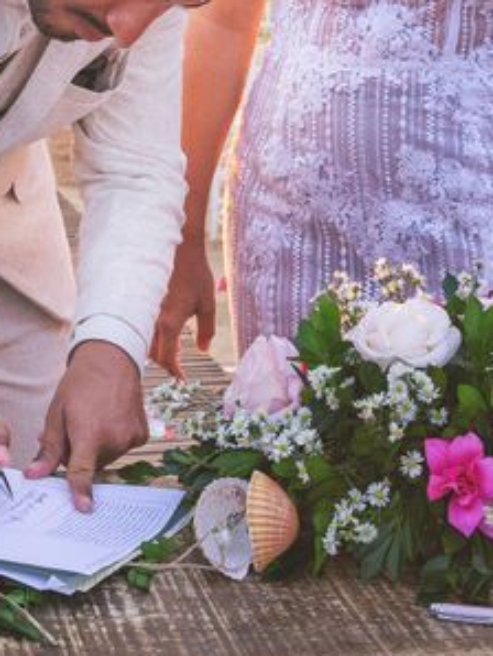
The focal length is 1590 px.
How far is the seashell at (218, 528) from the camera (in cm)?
179.3
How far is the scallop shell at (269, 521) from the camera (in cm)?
172.7
